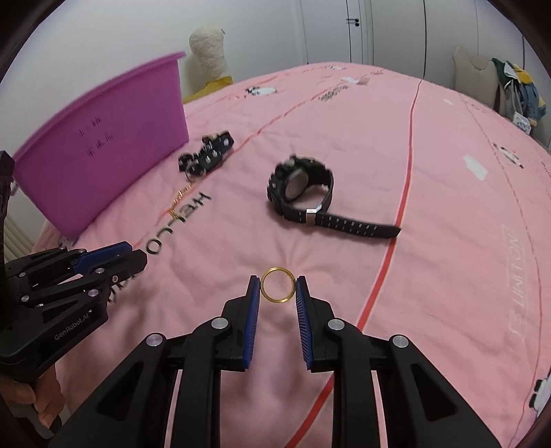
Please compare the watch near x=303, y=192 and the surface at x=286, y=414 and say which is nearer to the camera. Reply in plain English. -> Closer: the surface at x=286, y=414
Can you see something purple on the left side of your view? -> Yes
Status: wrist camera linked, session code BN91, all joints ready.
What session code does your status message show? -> BN91
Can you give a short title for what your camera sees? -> Small accessories on a striped cloth
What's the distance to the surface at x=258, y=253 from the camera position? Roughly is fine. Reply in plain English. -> Estimated at 19 cm.
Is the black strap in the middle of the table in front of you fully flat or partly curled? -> Partly curled
